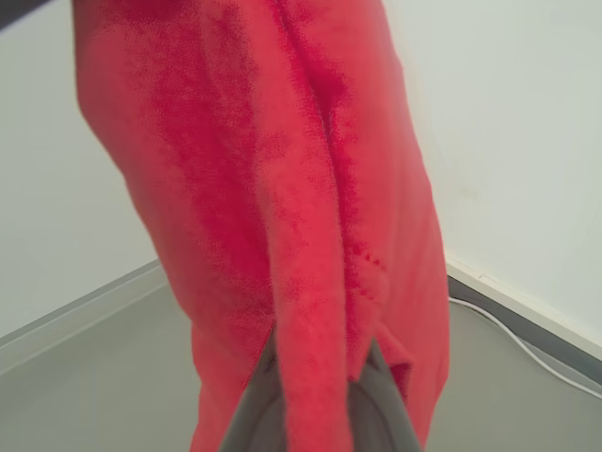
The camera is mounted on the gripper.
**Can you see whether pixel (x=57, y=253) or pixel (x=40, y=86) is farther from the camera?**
Pixel (x=57, y=253).

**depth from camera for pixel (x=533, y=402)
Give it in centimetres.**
64.8 cm.

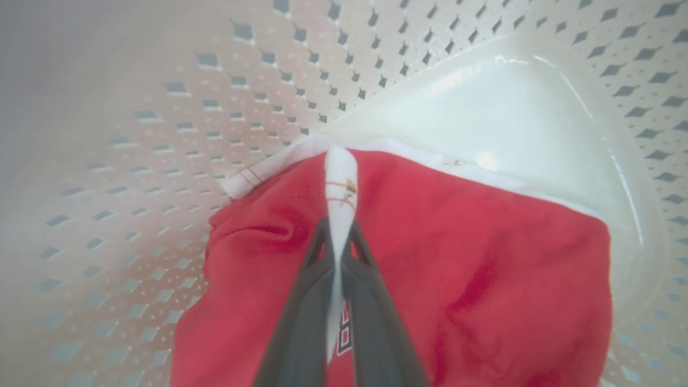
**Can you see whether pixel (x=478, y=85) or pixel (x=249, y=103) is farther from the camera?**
Pixel (x=478, y=85).

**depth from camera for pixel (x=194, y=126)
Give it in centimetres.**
11.5 cm.

